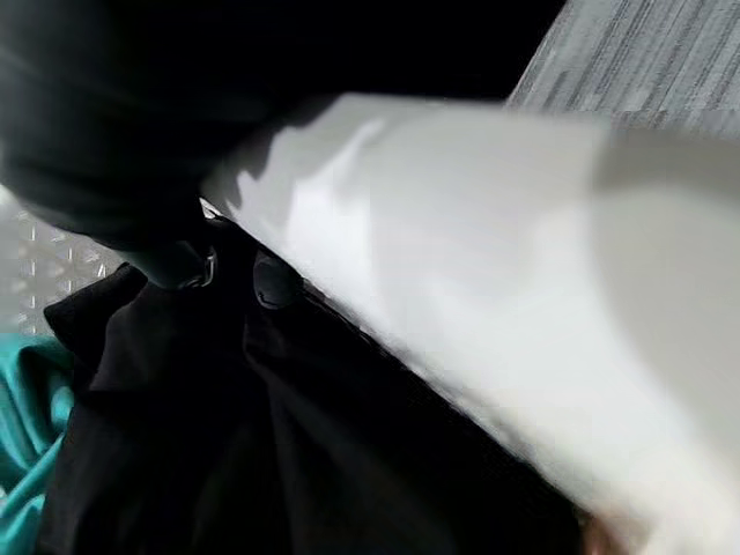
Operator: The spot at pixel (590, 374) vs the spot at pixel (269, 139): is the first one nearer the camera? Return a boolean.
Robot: True
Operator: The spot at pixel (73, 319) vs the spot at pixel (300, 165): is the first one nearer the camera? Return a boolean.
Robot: False
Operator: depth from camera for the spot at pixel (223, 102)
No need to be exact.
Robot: 61 mm.
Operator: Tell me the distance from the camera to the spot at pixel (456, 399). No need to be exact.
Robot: 78 mm.
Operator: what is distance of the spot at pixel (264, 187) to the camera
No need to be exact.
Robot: 80 mm.
